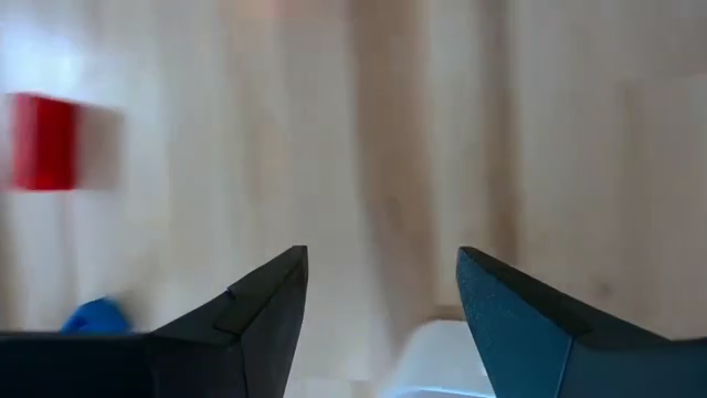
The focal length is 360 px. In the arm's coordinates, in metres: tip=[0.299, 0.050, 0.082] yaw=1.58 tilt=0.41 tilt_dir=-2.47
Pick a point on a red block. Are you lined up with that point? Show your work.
Red block: pixel (45, 149)
Going straight down, the gripper lands at: (418, 231)
Error right in the picture: about -0.246 m
Error up in the picture: about 0.051 m
Picture right, in the arm's axes = (cos(yaw), sin(yaw)) = (cos(1.58), sin(1.58)) = (-0.009, 1.000)
Picture up, in the arm's axes = (-sin(yaw), cos(yaw)) = (-1.000, -0.009)
Move = error right * picture right + error up * picture up = -0.246 * (-0.009, 1.000) + 0.051 * (-1.000, -0.009) = (-0.049, -0.246) m
Goal = tip + move = (0.299, 0.050) + (-0.049, -0.246) = (0.250, -0.196) m
Length of the move = sqrt((-0.049)^2 + (-0.246)^2) = 0.251 m
Lined up (within 0.02 m)? 0.251 >= 0.02, so no
